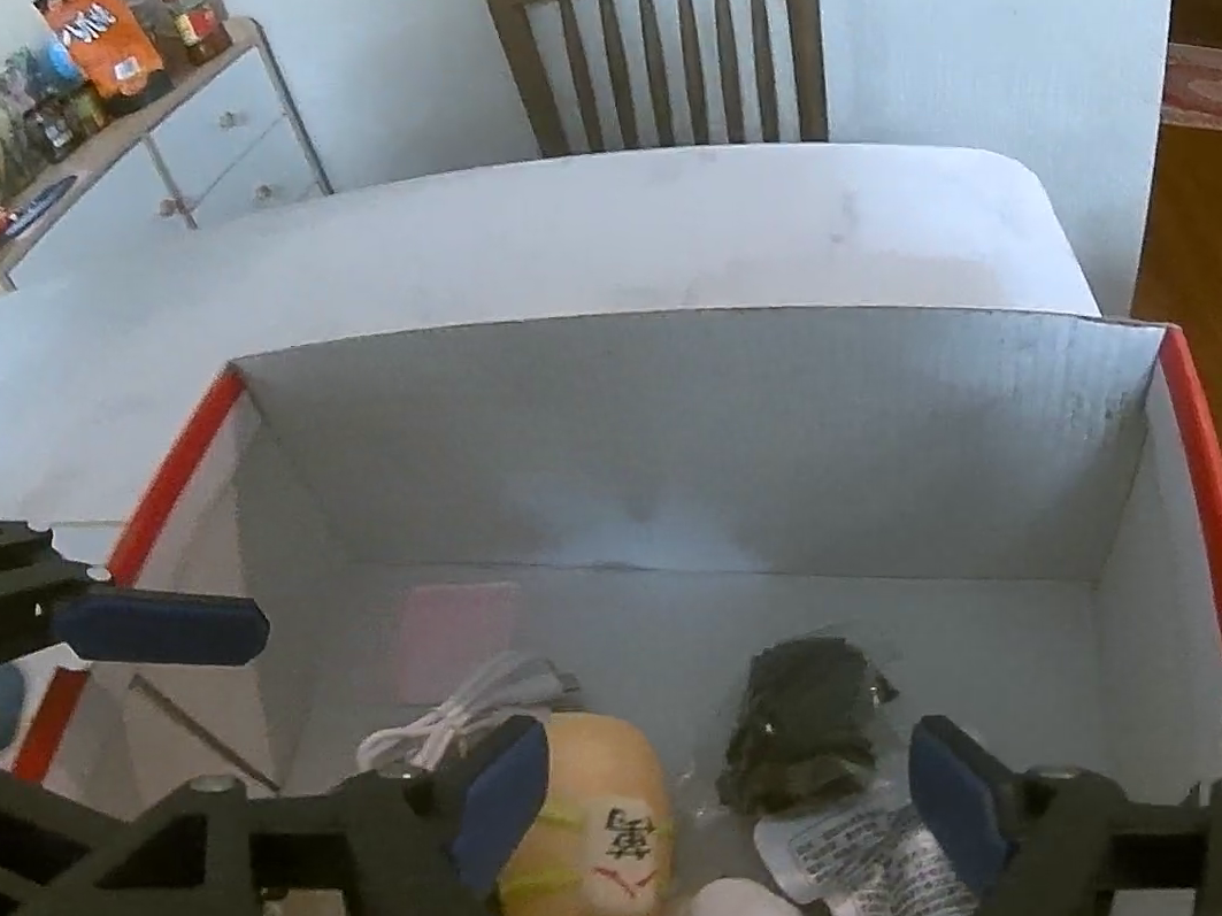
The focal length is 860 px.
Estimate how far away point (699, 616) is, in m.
0.286
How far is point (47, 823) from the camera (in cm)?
9.4
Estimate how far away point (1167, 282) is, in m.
1.517
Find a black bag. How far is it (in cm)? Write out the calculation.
Location: (804, 724)
Opposite edges: (785, 816), (834, 636)
Size in pixels = sqrt((834 - 785)^2 + (816 - 636)^2) = 187 px
True size ≈ 5.4 cm
Distance = focal length * true size / size in pixels = 860 * 5.4 / 187 = 24.8 cm
